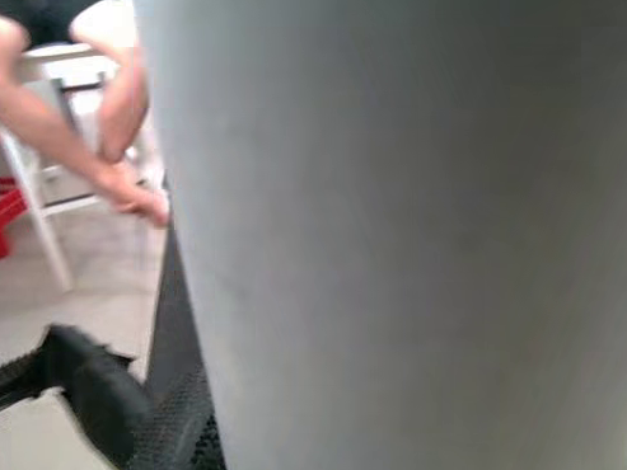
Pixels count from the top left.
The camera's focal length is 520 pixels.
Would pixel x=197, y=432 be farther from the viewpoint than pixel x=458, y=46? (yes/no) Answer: Yes
